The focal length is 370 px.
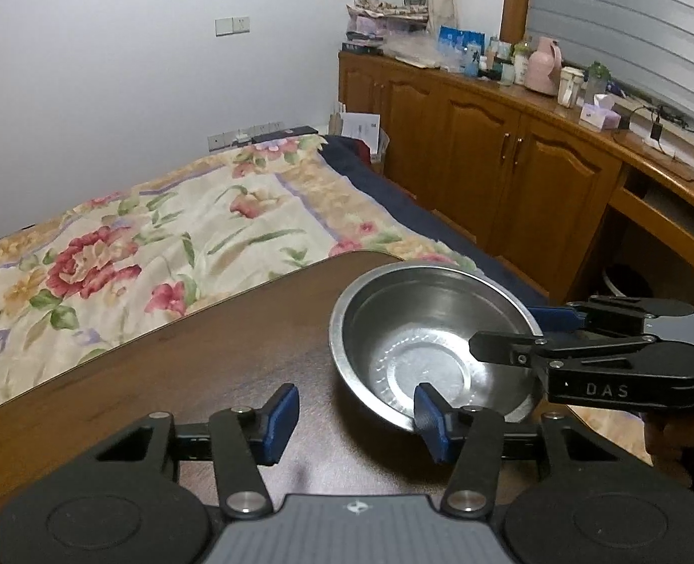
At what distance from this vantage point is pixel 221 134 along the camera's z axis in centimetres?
177.0

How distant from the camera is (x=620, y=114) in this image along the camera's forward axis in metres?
1.03

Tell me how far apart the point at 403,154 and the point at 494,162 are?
0.54 metres

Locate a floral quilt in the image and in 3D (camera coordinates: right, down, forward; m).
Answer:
(130,259), at (-0.500, -0.059, 0.762)

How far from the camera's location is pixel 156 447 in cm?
7.5

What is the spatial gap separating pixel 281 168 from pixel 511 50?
117.9 cm

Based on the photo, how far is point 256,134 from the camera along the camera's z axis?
187.2 centimetres

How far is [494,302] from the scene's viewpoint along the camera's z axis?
22.9 centimetres

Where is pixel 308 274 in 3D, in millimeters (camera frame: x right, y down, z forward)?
(-32, -6, 306)

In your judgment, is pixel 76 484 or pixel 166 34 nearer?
pixel 76 484

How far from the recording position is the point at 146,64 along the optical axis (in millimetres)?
1331

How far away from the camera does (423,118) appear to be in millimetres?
1500

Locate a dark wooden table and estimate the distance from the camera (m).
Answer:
[155,384], 0.220 m

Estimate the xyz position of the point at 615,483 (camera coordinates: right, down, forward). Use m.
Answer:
(0.053, 0.039, 0.051)

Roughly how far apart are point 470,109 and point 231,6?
4.011 ft

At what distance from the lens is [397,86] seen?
1554 mm

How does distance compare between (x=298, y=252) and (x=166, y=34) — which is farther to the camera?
(x=166, y=34)

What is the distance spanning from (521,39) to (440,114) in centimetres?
59.7

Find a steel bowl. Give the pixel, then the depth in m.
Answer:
[407,329], 0.237 m

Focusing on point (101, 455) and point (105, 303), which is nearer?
point (101, 455)
